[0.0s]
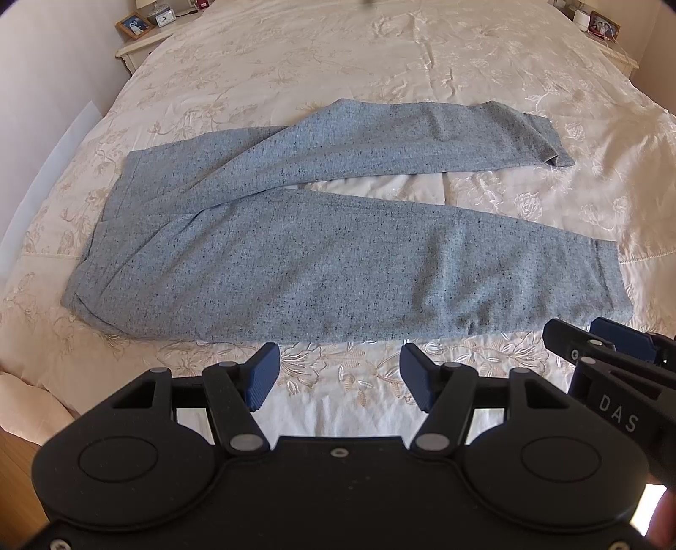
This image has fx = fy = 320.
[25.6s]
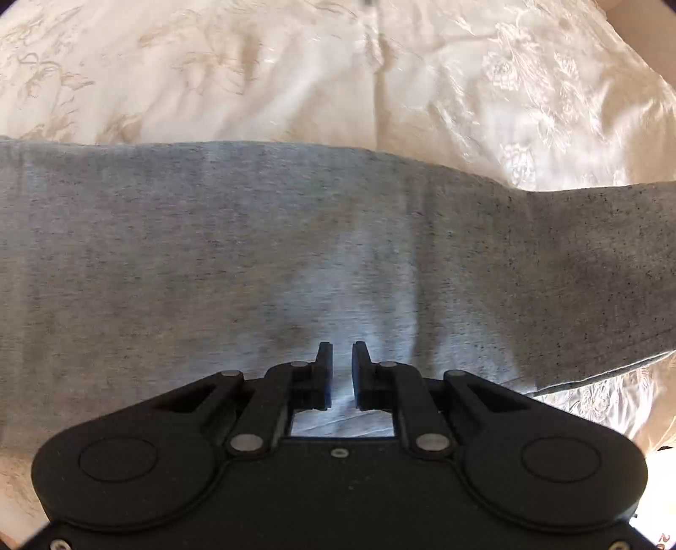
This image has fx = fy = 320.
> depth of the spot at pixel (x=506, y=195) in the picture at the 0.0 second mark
It's roughly 42.1 cm from the lens.
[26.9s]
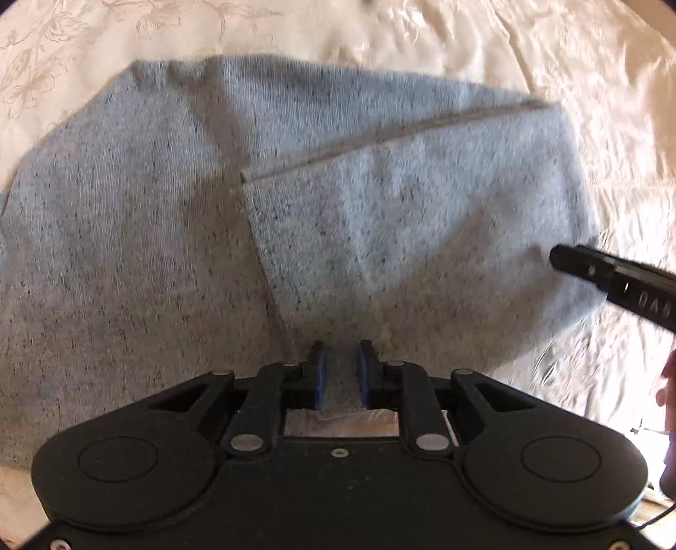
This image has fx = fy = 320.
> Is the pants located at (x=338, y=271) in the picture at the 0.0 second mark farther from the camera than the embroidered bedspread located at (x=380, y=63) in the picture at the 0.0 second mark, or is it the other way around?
The embroidered bedspread is deeper.
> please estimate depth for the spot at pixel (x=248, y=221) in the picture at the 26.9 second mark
15.0 cm, roughly.
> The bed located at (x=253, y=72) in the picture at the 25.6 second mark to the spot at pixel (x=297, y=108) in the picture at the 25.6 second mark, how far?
Straight line: 4.6 cm.
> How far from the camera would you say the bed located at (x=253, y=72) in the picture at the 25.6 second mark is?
It's 18.7 cm away.
